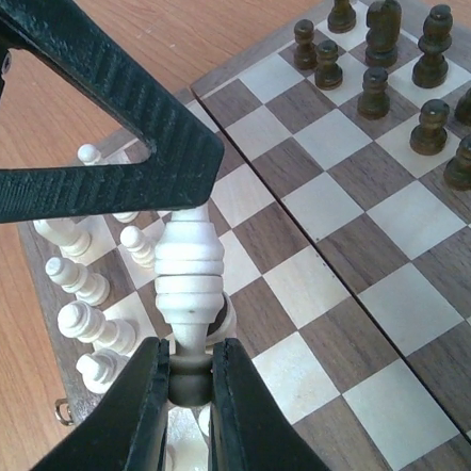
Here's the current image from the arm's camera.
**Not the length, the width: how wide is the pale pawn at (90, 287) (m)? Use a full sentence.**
Side to side, the width of the pale pawn at (90, 287) is about 0.015 m.

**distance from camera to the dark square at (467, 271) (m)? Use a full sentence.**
Relative to the camera, the dark square at (467, 271) sits at a depth of 0.174 m.

